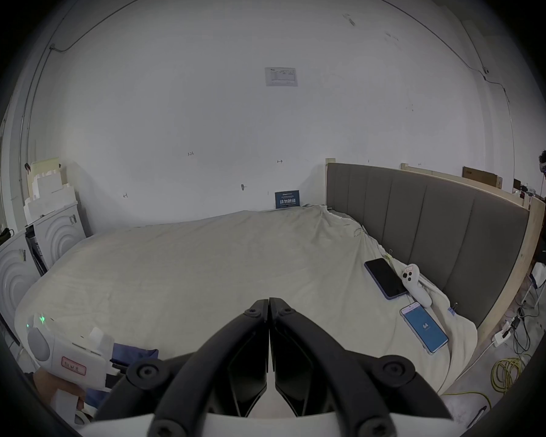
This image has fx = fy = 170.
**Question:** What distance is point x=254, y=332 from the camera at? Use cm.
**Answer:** That's 7.0 cm.

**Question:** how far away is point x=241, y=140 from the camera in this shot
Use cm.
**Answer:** Looks like 107.9 cm.

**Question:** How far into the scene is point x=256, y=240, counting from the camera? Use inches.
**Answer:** 29.3 in.

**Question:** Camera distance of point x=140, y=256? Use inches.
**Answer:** Somewhere near 25.4 in.

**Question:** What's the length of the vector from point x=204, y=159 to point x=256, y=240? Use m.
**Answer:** Straight line: 0.720 m.

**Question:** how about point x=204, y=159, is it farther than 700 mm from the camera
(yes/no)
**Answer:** yes

